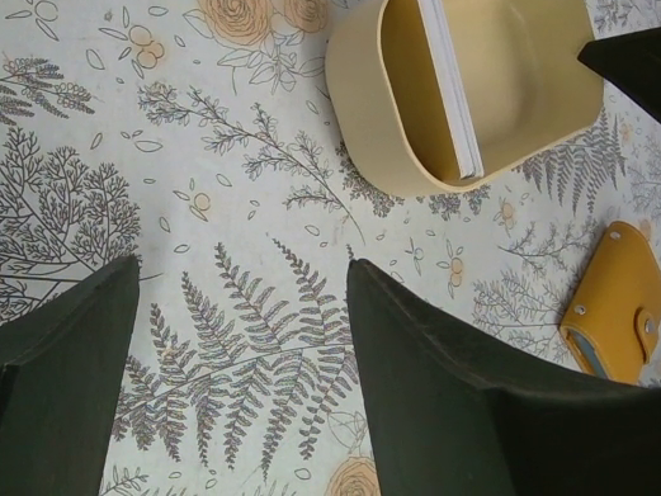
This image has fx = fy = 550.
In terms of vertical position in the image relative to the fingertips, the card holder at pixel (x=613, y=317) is further down.
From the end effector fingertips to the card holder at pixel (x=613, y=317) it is 32.3 cm.
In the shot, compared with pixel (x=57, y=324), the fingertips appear higher.
